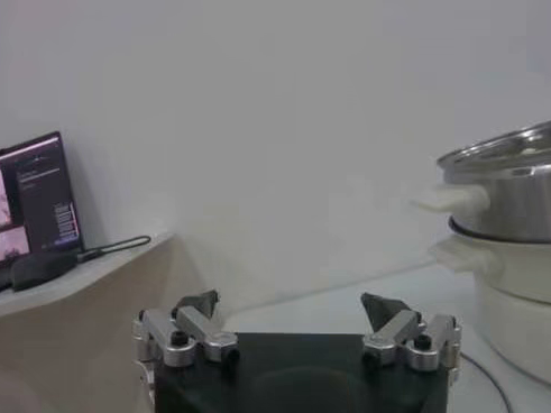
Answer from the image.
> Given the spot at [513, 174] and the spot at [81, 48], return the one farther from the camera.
spot at [81, 48]
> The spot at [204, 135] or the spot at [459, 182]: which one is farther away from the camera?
spot at [204, 135]
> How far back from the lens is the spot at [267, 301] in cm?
76.3
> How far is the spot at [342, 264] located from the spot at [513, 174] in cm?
45.3
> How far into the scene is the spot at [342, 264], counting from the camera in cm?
73.1
